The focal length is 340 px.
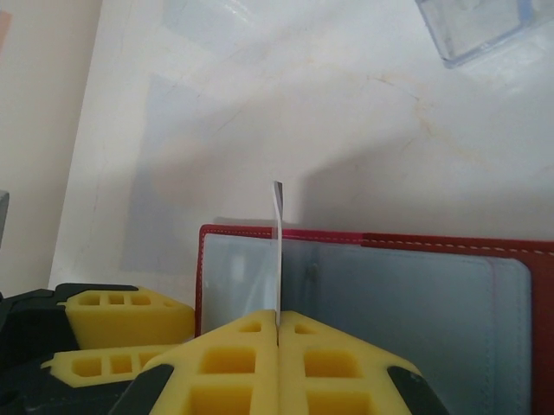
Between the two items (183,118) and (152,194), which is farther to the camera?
(152,194)

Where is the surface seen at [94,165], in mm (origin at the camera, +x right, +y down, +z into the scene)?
(-231, -54, 432)

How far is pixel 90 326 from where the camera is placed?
0.522ft

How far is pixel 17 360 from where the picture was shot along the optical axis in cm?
14.1

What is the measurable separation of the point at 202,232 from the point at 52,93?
1.890ft

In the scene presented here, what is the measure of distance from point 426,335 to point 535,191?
0.048 m

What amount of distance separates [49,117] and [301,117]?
0.610m

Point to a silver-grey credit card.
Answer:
(277, 251)

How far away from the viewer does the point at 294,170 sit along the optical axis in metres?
0.151

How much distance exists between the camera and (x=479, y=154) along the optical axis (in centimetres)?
9.5

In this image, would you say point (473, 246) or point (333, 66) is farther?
point (333, 66)

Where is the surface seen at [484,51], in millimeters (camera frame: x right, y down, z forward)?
(61, -46, 99)

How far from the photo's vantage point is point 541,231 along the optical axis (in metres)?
0.082

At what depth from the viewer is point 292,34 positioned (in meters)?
0.169

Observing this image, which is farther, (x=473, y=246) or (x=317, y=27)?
(x=317, y=27)

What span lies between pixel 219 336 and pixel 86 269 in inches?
14.50

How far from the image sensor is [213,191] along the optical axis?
201 millimetres

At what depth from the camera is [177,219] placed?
231mm
